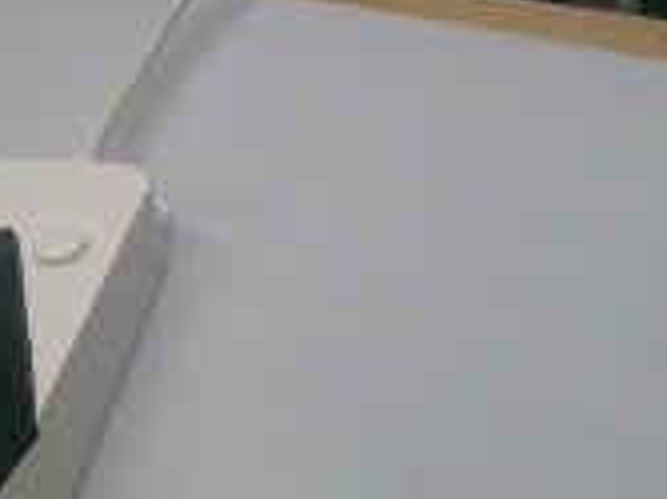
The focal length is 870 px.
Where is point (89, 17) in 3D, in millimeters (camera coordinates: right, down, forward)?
(-133, -126, 464)

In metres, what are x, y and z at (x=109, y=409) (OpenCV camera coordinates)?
(-0.060, 0.043, 0.234)

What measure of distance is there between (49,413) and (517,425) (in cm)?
11.6

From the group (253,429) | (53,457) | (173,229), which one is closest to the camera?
(53,457)

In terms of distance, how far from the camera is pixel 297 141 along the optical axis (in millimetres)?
348

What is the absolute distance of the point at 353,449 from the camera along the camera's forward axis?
0.222 m

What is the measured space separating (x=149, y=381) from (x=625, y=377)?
0.131 metres

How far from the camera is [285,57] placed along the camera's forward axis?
1.365 feet

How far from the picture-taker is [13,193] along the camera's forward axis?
0.264 m

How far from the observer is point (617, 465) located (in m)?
0.218

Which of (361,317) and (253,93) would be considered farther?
(253,93)

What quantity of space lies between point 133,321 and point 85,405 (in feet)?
0.130

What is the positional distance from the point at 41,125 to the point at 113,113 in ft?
0.124

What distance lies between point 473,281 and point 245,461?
96 millimetres

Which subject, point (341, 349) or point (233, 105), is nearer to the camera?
point (341, 349)

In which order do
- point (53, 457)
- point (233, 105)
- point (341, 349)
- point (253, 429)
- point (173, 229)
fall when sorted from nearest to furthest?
point (53, 457)
point (253, 429)
point (341, 349)
point (173, 229)
point (233, 105)

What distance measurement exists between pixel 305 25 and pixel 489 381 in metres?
0.263

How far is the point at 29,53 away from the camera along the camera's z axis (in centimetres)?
42.5

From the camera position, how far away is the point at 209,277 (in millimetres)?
279

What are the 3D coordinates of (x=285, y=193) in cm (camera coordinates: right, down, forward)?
(-1.8, -2.1, 31.8)

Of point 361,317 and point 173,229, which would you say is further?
point 173,229

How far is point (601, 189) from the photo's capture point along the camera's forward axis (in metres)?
0.316

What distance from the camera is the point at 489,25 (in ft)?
1.559
